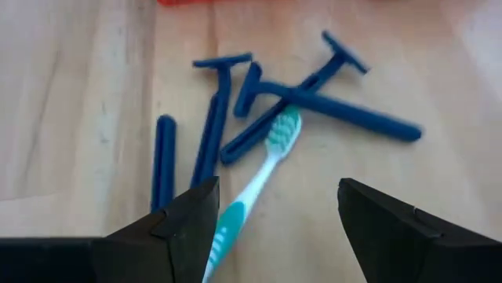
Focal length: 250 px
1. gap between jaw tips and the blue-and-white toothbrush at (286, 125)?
approx. 0.058 m
